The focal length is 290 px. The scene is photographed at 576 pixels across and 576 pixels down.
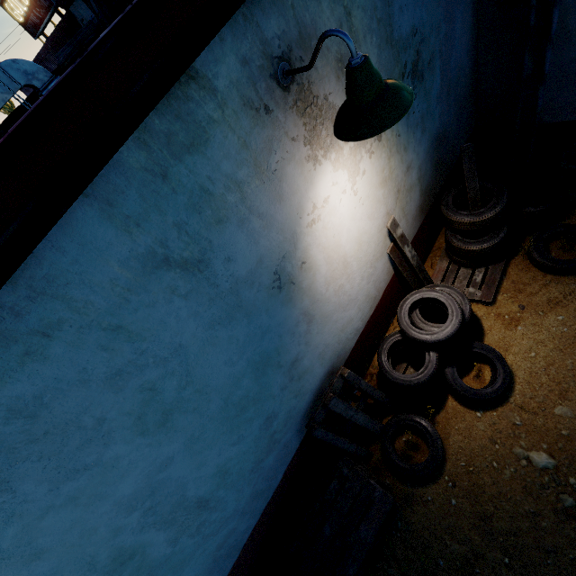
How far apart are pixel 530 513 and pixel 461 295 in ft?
7.34

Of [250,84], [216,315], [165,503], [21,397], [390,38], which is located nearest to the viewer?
[21,397]

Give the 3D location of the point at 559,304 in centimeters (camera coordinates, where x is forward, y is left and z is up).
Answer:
(351, -331, -20)

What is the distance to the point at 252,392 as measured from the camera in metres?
2.47

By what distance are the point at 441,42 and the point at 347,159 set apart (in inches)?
72.7

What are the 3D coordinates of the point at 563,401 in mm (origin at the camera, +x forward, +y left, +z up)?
(3080, -2950, -1218)

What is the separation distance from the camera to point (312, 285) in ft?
8.61

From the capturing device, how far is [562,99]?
359 cm

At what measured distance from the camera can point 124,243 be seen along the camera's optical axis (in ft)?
4.61

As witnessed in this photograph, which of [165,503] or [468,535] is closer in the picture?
[165,503]

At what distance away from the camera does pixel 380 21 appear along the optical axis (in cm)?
221

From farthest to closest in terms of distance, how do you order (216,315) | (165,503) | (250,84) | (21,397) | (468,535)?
(468,535) → (165,503) → (216,315) → (250,84) → (21,397)

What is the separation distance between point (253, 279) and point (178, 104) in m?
1.11

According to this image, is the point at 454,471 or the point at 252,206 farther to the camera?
the point at 454,471

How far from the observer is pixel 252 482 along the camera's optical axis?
291 centimetres

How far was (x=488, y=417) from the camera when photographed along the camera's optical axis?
335cm

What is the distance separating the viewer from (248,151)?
174cm

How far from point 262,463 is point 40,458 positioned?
6.62 feet

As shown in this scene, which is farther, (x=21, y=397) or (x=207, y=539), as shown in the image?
(x=207, y=539)

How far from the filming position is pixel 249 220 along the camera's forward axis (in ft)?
6.23

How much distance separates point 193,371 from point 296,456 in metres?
2.22

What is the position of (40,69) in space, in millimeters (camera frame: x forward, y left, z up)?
(5691, 4900, 4313)

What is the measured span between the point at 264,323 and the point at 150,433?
1052mm
